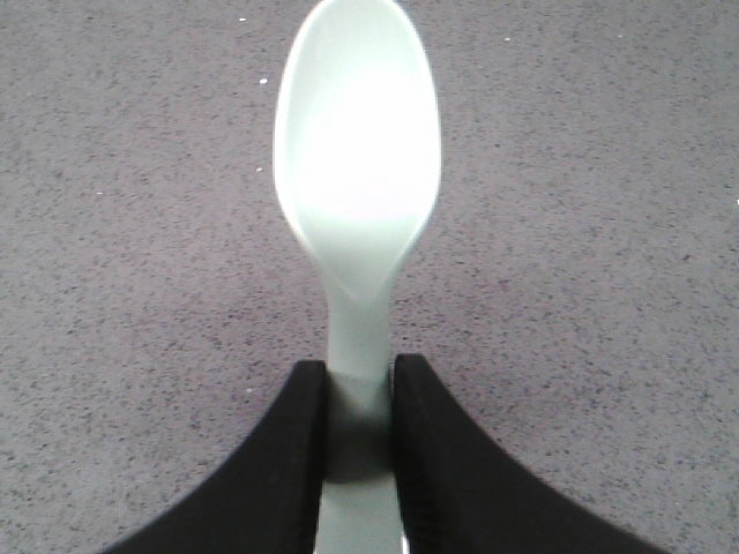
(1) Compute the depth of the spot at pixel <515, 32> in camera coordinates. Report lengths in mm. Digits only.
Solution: 463
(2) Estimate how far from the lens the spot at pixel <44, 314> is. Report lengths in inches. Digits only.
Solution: 14.8
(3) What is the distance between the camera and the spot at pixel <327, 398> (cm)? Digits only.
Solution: 10.6
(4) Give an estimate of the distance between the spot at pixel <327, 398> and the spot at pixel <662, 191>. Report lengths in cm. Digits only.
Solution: 38.9
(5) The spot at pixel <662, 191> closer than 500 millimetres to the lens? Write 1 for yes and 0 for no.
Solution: 1
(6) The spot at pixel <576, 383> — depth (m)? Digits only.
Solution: 0.366
